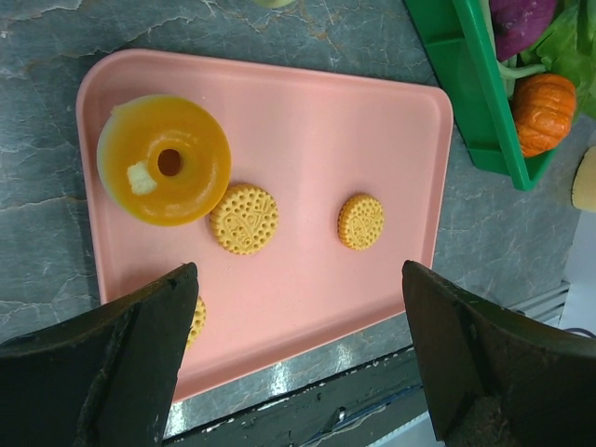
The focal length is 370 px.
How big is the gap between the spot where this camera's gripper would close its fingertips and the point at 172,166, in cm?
9.5

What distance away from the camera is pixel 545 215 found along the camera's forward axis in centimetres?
56.2

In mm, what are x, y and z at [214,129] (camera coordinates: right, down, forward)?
(-48, -51, 196)

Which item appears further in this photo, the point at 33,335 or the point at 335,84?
the point at 335,84

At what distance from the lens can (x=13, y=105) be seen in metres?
0.170

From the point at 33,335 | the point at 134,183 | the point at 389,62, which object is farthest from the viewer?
the point at 389,62

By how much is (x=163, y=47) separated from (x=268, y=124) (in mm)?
77

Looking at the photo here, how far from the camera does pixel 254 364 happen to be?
285 mm

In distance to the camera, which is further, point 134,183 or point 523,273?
point 523,273

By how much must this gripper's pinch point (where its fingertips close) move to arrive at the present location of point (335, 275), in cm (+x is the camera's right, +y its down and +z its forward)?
(3.0, 2.5, 17.2)

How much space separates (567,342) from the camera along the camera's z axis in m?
0.068

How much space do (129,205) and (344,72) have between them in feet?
0.603

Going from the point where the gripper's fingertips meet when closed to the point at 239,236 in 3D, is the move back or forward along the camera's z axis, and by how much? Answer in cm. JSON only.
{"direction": "forward", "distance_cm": 9.3}

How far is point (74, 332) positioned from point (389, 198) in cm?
29.1

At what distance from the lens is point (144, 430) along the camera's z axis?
0.101 meters

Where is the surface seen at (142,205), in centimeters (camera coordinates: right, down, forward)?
(-7.9, -1.0, 18.0)

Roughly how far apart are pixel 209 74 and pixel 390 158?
174 millimetres

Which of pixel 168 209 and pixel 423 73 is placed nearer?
pixel 168 209

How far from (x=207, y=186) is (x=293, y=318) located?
153 millimetres

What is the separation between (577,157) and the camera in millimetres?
580

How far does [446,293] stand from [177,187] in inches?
5.57

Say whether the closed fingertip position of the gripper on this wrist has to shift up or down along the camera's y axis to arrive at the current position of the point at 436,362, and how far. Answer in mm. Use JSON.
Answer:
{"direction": "down", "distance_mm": 23}

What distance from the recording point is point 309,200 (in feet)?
0.928

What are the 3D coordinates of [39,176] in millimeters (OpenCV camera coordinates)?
(-133, -24, 182)

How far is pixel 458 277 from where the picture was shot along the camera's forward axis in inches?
17.91

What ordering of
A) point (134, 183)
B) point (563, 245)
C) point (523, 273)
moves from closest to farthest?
point (134, 183)
point (523, 273)
point (563, 245)

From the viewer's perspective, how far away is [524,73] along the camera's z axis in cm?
33.5
